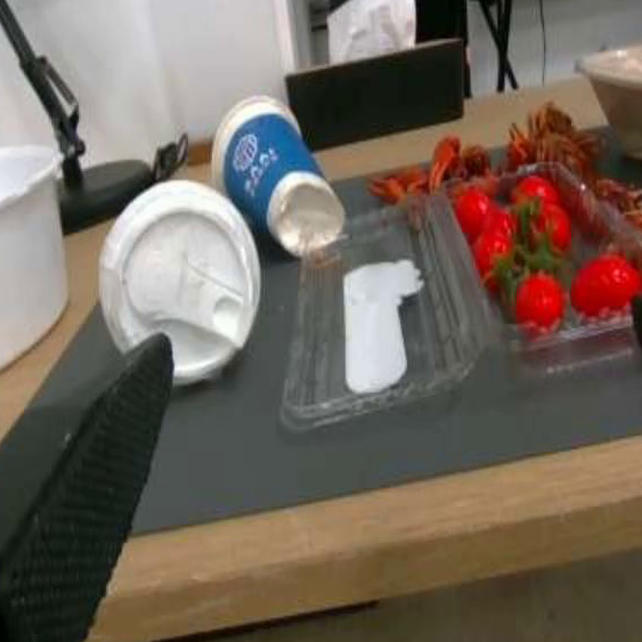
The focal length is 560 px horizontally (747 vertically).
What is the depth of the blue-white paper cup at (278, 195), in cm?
46.3
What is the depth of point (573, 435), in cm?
24.9
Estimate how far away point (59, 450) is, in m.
0.082
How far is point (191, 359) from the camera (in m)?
0.316
